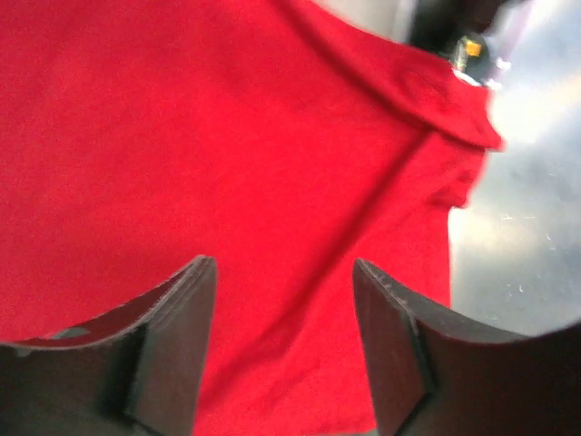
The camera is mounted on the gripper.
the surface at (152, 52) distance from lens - 32.7 centimeters
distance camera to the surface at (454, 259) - 42.3 centimeters
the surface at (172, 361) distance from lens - 8.9 centimeters
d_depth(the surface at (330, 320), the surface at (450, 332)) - 29.4 centimeters
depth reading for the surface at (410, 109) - 40.5 centimeters
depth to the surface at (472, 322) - 7.8 centimeters
